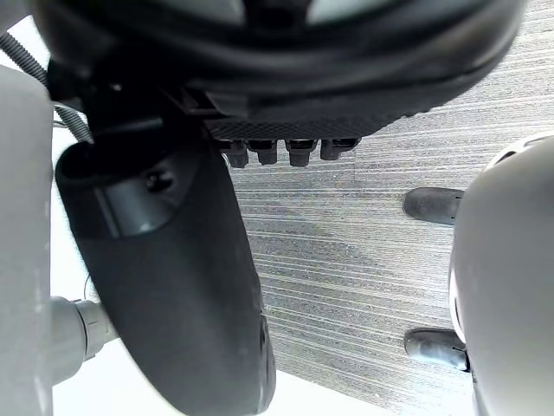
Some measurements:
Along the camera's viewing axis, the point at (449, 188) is 19.7 inches out.
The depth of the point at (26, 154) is 4.9 inches.
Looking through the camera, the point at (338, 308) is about 23.7 inches away.
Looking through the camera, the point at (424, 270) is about 20.7 inches away.
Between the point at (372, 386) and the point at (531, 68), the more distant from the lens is the point at (372, 386).
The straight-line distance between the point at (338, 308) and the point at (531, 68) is 23.0 inches.
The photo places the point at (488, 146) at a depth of 18.6 inches.
